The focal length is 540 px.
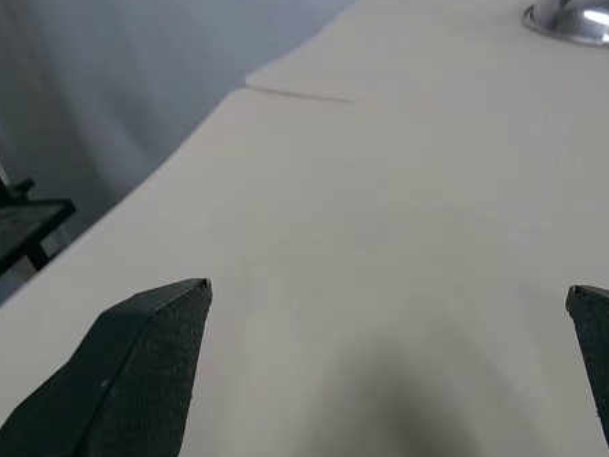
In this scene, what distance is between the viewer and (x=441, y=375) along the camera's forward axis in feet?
0.419

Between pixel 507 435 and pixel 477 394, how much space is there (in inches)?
0.50

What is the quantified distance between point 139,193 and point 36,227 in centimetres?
66.4

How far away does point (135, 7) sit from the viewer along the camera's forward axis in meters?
0.891

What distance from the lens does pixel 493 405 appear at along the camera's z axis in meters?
0.117

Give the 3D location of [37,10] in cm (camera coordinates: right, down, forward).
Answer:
(-46.0, -37.8, 100.2)

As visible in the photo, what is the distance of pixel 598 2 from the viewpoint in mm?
356

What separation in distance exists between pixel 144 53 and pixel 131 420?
0.950 metres

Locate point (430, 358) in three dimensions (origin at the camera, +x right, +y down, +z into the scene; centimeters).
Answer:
(3.2, 3.3, 13.3)

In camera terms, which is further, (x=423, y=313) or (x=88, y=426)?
(x=423, y=313)

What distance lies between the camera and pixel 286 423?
124 millimetres

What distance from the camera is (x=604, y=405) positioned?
8.5 cm

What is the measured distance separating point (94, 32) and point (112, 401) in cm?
101.7

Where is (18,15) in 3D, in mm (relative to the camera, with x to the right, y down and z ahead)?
(-509, -380, 1037)

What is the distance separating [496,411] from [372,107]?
200mm

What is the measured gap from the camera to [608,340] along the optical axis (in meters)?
0.083

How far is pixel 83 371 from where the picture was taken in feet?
0.220

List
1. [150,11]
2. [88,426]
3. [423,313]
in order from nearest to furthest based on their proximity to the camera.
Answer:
[88,426]
[423,313]
[150,11]

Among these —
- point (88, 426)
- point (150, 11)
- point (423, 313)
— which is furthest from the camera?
point (150, 11)

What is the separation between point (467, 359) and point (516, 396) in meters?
0.016

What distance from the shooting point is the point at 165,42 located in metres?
0.897
